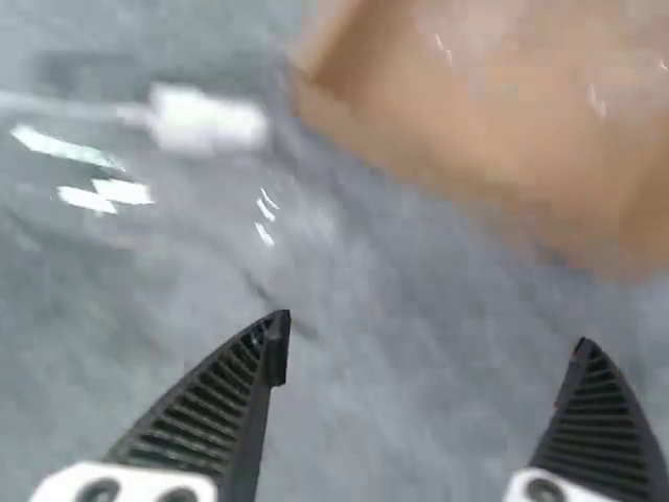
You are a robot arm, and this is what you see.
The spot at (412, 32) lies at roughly 22 centimetres from the camera.
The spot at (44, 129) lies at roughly 21 centimetres from the camera.
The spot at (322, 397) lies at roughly 20 centimetres from the camera.
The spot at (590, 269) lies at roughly 20 centimetres from the camera.
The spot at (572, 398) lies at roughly 9 centimetres from the camera.
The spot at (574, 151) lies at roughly 22 centimetres from the camera.
